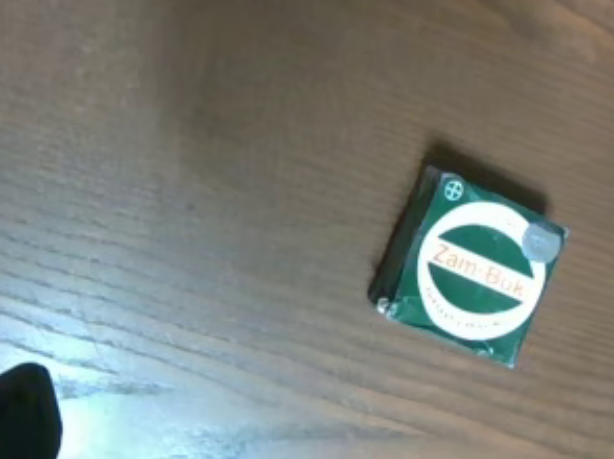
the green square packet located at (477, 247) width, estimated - 0.065 meters
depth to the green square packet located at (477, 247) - 0.270 meters
